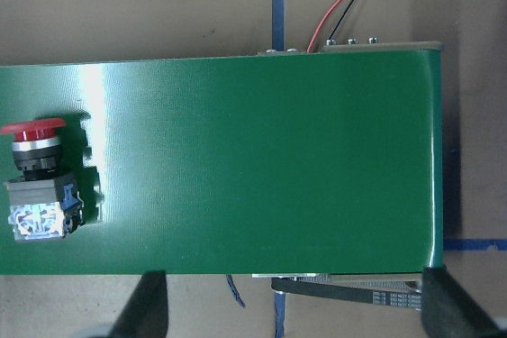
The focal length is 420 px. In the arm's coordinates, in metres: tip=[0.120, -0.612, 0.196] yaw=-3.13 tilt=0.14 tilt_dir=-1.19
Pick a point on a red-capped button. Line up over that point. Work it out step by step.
Red-capped button: pixel (41, 128)
Spot straight below the gripper: (288, 214)
Error right in the picture: about -0.165 m
Error up in the picture: about 0.063 m
Picture right, in the arm's axes = (cos(yaw), sin(yaw)) = (cos(-3.13), sin(-3.13)) = (-1.000, -0.012)
Picture up, in the arm's axes = (-sin(yaw), cos(yaw)) = (0.012, -1.000)
Move = error right * picture right + error up * picture up = -0.165 * (-1.000, -0.012) + 0.063 * (0.012, -1.000) = (0.166, -0.061) m
Target = tip + move = (0.120, -0.612) + (0.166, -0.061) = (0.286, -0.673) m
Length of the move = sqrt(0.166^2 + (-0.061)^2) = 0.177 m
Lined up before the move (within 0.02 m)? 0.177 >= 0.02, so no
